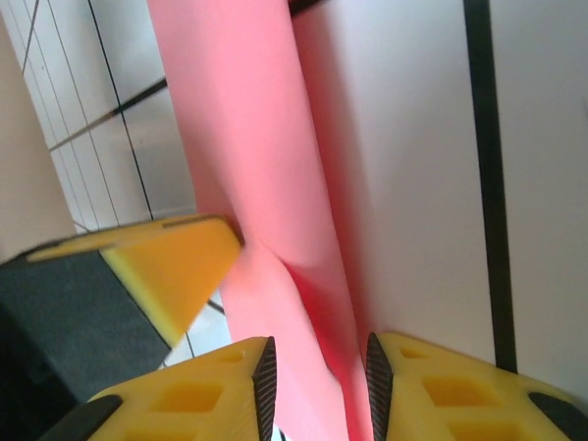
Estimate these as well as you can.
Robot, how far are your fingertips from the pink sheet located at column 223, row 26? (in metres) No need to be exact. Digits only.
0.09

